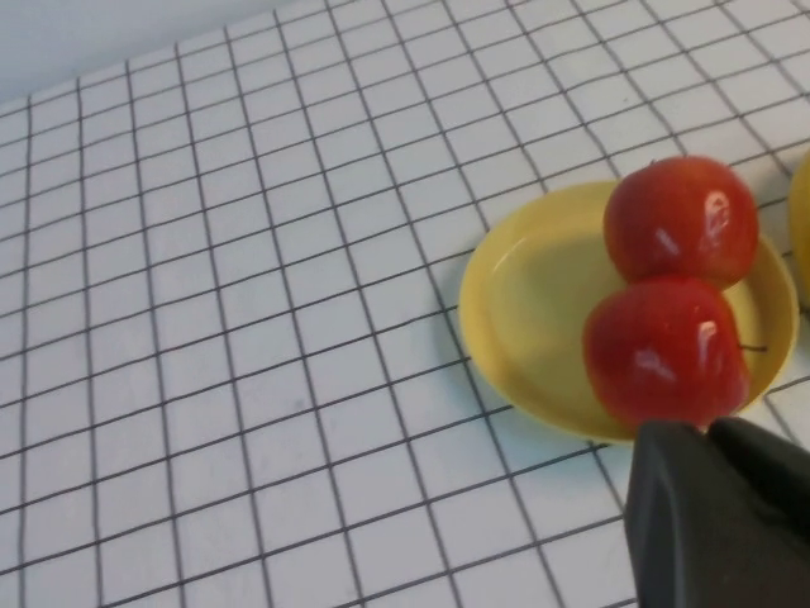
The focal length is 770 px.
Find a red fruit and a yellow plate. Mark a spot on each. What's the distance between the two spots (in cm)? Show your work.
Red fruit: pixel (660, 341), depth ~ 36.1 cm
Yellow plate: pixel (538, 272), depth ~ 49.0 cm
Difference across the image ~ 5.2 cm
Depth difference = 49.0 - 36.1 = 12.9 cm
Straight-line distance = sqrt(difference across the image**2 + depth difference**2) = sqrt(5.2**2 + 12.9**2) = 13.9 cm
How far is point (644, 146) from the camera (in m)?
0.54
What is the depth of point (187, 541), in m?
0.44
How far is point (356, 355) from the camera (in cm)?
48.8
